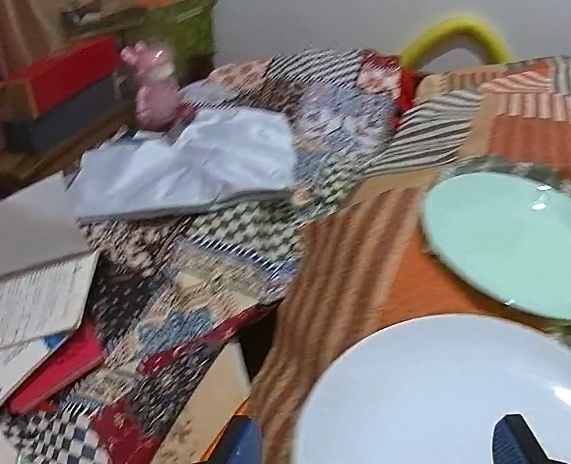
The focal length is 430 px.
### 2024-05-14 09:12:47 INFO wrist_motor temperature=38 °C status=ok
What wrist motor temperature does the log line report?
The log line reports a wrist motor temperature of 38 °C.

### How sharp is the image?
The image is somewhat soft and blurry, with fine details smeared.

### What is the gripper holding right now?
The gripper does not appear to be holding anything, as its two fingers are apart with no object gripped between them.

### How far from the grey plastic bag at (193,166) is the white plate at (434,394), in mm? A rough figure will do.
About 559 mm, straight-line.

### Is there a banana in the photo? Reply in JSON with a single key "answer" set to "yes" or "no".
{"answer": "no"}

